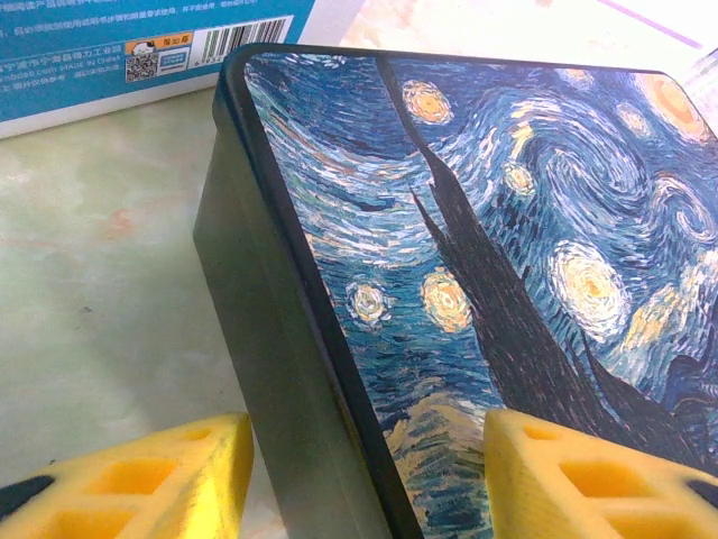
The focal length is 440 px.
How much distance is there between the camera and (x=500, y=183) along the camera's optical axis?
126mm

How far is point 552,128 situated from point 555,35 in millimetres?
305

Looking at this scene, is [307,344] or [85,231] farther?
[85,231]

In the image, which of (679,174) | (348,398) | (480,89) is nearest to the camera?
(348,398)

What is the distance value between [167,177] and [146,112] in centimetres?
3.2

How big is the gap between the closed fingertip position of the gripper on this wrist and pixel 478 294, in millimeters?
38

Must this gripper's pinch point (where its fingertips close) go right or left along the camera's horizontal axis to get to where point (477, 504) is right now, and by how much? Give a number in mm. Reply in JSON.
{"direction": "right", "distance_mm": 22}

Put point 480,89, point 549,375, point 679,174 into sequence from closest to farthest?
point 549,375 → point 480,89 → point 679,174

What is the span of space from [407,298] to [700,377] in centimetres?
10.1

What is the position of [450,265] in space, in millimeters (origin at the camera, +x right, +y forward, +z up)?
(22, 106, 1)

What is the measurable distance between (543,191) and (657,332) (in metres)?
0.054

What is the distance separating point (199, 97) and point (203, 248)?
83mm

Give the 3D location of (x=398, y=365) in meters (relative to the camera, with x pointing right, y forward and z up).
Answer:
(0.008, 0.091, -0.020)

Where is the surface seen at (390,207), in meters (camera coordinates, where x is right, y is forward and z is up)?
(0.008, 0.107, 0.015)

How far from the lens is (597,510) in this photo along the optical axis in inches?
2.21

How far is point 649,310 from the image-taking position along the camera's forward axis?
132 mm

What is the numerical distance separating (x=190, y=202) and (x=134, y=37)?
6.0 centimetres

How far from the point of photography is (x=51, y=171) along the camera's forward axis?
15.9 centimetres

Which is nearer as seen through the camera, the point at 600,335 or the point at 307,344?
the point at 307,344

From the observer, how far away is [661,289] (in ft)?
0.456

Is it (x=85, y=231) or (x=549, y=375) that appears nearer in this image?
(x=549, y=375)

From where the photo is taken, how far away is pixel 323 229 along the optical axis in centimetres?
9.6

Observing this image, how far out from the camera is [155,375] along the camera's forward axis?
0.485ft

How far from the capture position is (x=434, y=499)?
83mm

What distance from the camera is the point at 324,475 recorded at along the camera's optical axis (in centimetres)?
9.8

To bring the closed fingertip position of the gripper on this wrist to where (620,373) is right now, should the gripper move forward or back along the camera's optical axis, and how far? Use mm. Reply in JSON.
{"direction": "forward", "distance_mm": 21}

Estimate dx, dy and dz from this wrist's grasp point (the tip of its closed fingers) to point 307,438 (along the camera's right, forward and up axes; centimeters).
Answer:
(-1.3, 0.7, -1.0)
